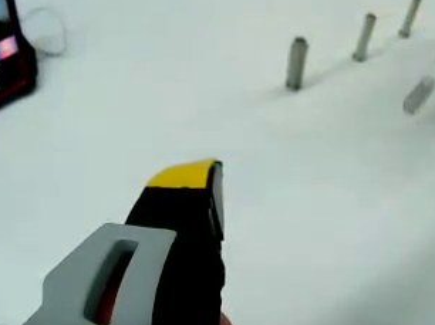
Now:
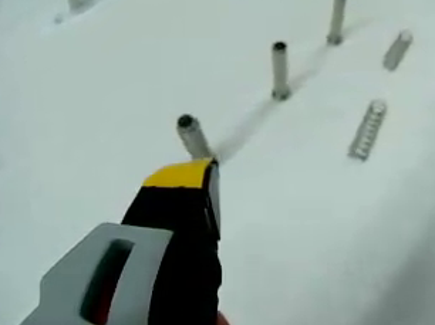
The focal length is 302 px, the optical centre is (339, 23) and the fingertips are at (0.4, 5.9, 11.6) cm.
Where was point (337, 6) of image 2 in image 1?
[412, 7]
